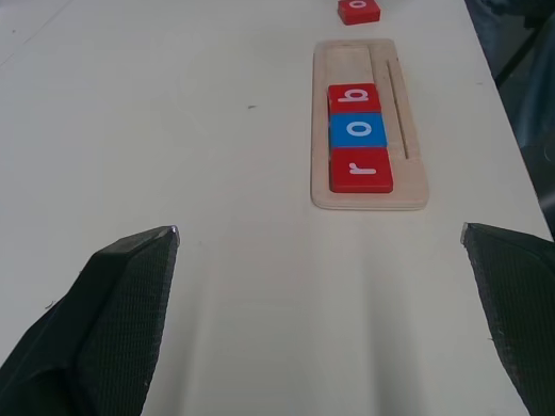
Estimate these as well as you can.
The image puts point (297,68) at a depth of 30.7 cm.
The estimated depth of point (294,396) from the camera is 16.0 cm.
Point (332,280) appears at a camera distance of 19.2 cm.
